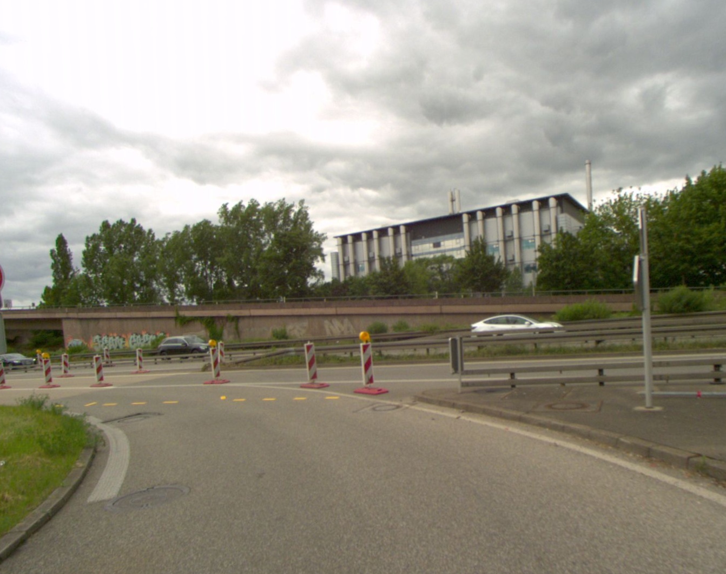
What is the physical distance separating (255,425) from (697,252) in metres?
43.9

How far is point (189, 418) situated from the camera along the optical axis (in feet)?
38.9

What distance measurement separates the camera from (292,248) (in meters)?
61.8

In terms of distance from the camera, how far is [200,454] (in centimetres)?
787

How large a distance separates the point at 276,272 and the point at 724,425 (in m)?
58.3

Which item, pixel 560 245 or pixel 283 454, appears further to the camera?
pixel 560 245

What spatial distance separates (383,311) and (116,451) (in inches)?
1382

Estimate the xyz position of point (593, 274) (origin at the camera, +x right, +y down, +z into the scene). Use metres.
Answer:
(21.69, -1.14, 45.11)

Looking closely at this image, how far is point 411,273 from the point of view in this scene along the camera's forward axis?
64.6 m

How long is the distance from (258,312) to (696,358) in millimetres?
41619

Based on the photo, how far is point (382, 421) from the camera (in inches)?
358

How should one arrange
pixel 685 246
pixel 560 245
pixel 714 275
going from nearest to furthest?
1. pixel 685 246
2. pixel 714 275
3. pixel 560 245

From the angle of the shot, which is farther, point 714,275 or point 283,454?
point 714,275

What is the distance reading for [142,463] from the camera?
7635mm

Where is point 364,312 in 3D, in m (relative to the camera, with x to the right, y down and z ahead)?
(0.31, 2.41, 44.20)

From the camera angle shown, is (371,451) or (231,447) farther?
(231,447)

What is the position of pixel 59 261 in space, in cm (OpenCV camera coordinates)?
(-4844, -369, 8405)

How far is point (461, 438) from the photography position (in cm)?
709

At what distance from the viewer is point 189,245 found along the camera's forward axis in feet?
256

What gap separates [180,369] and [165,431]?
17787mm

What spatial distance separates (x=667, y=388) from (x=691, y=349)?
5.66m

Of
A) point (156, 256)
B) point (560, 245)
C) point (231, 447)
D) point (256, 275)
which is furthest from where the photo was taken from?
point (156, 256)

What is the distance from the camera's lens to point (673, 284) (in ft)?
157
